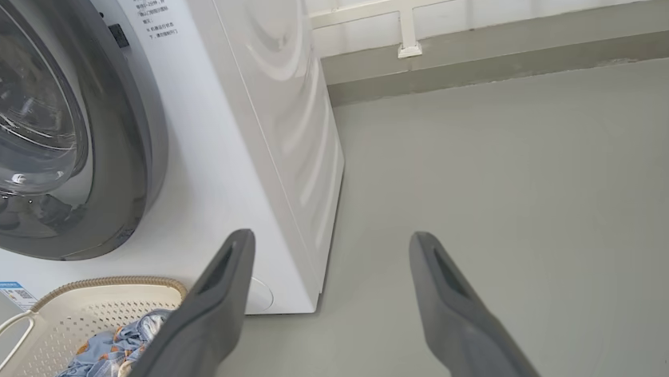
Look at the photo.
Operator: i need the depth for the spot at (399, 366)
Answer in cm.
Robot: 52.9 centimetres
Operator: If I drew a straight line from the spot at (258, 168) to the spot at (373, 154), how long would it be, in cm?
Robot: 54.1 centimetres
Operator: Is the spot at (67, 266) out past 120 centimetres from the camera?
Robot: nope
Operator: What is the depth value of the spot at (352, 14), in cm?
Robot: 110.3 centimetres
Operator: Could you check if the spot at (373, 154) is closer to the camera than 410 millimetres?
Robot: nope
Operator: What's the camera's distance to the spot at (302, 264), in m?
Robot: 0.559 metres
